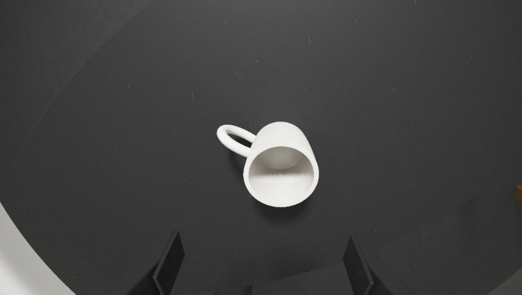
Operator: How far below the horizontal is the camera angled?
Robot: roughly 67°
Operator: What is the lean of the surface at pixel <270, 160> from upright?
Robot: roughly 90°
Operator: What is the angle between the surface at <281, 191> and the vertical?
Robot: roughly 1°
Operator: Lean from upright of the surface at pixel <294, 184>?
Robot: roughly 1°
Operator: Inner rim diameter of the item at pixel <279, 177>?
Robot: roughly 2.6 inches
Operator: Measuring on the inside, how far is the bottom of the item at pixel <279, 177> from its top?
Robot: roughly 2.8 inches
